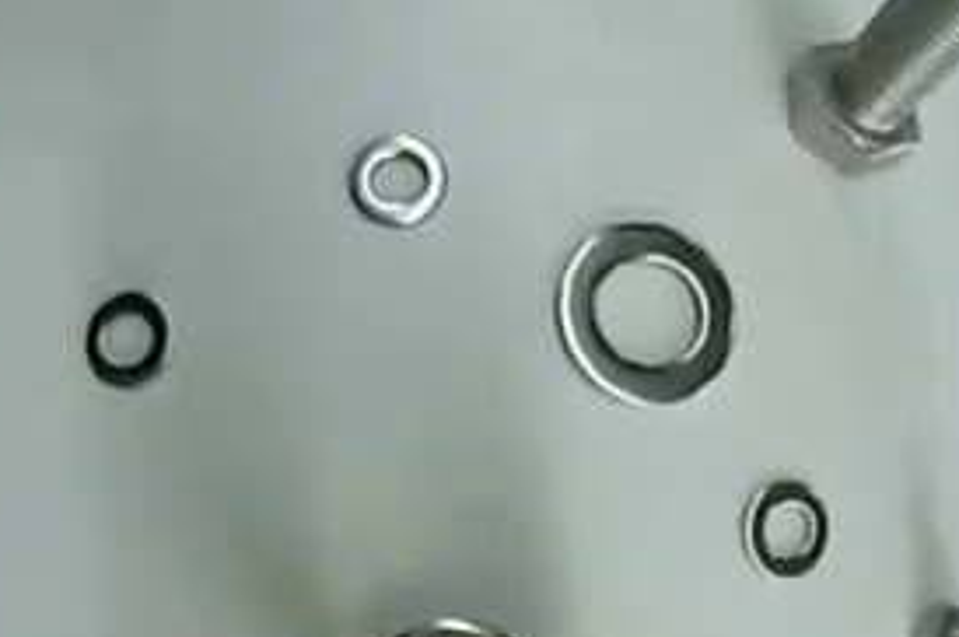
<question>From the camera's view, to catch the large bolt at (x=859, y=92) before it topples sideways into the bright small washer at (x=400, y=152), put the support on its left or right side?</question>
<answer>left</answer>
<question>If you guide a person sharing the camera's view toward the large bolt at (x=859, y=92) by clock directions, with 12 straight ahead, is it closer to 9 o'clock or 3 o'clock?</question>
<answer>3 o'clock</answer>
<question>Ranking the objects by how close they appear to the image's bottom edge, closest first, does the large bolt at (x=859, y=92) rank above the dark small washer at (x=127, y=302)?</question>
<answer>no</answer>
<question>If a push sent the dark small washer at (x=127, y=302) sliding away from the bright small washer at (x=400, y=152), which direction would it head from the camera's viewpoint, left or right?</question>
<answer>left</answer>
